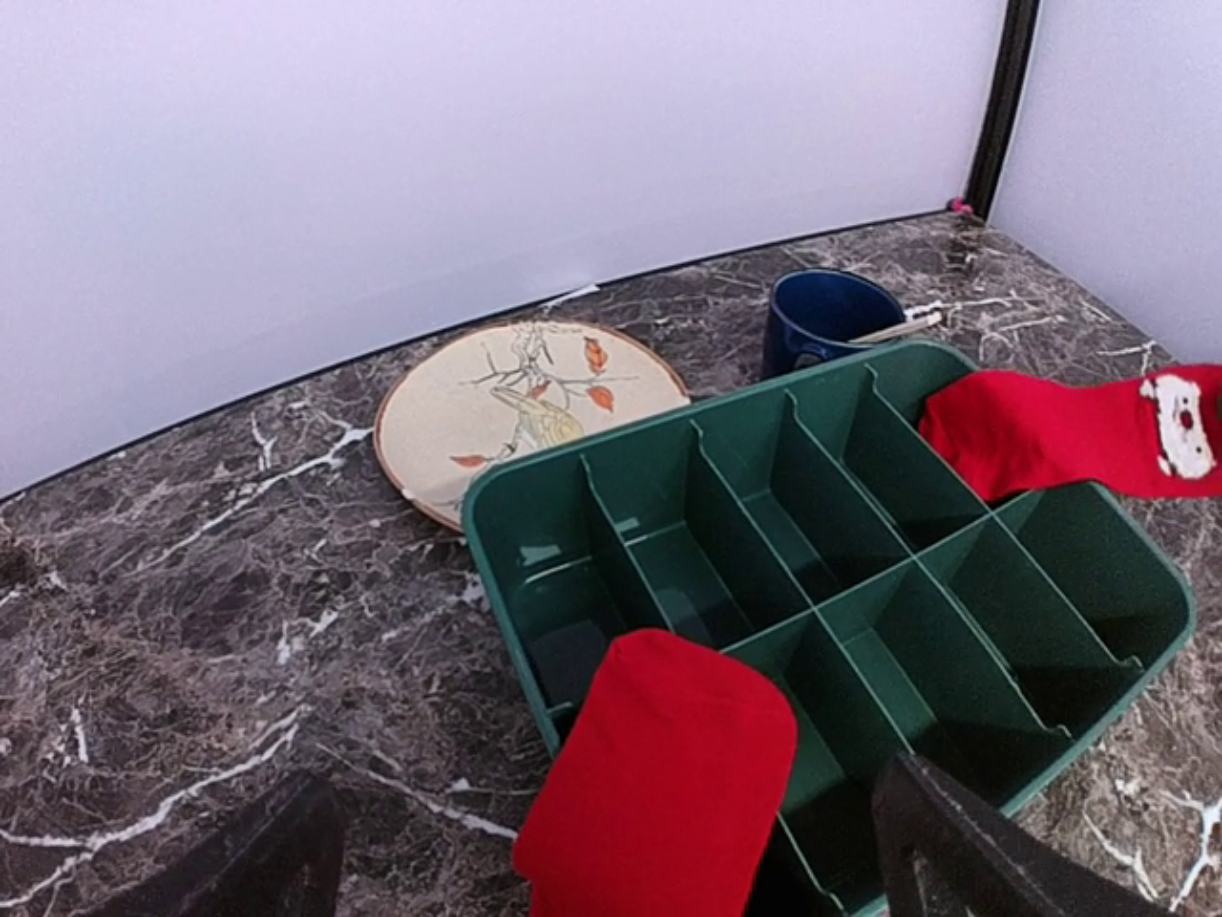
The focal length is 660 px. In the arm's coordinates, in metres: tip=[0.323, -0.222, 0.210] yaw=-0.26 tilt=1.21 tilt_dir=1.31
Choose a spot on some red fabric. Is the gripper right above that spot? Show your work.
Red fabric: pixel (652, 820)
Where the gripper would land: (612, 899)
Gap right in the picture ≈ 0.013 m
Gap up in the picture ≈ 0.026 m
Picture right, in the arm's axes = (cos(yaw), sin(yaw)) = (cos(-0.26), sin(-0.26)) = (0.966, -0.257)
Picture up, in the arm's axes = (-sin(yaw), cos(yaw)) = (0.257, 0.966)
Move = gap right · picture right + gap up · picture up = 0.013 · (0.966, -0.257) + 0.026 · (0.257, 0.966) = (0.019, 0.022) m
Target = tip + move = (0.323, -0.222) + (0.019, 0.022) = (0.342, -0.200) m
Length of the move = √(0.019² + 0.022²) = 0.029 m
Lined up (within 0.02 m)? 0.029 ≥ 0.02, so no
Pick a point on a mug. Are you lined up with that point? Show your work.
Mug: pixel (821, 310)
Where the gripper would land: (612, 899)
Gap right in the picture ≈ 0.152 m
Gap up in the picture ≈ 0.346 m
Picture right, in the arm's axes = (cos(yaw), sin(yaw)) = (cos(-0.26), sin(-0.26)) = (0.966, -0.257)
Picture up, in the arm's axes = (-sin(yaw), cos(yaw)) = (0.257, 0.966)
Move = gap right · picture right + gap up · picture up = 0.152 · (0.966, -0.257) + 0.346 · (0.257, 0.966) = (0.236, 0.295) m
Target = tip + move = (0.323, -0.222) + (0.236, 0.295) = (0.559, 0.073) m
Length of the move = √(0.236² + 0.295²) = 0.378 m
Lined up (within 0.02 m)? 0.378 ≥ 0.02, so no
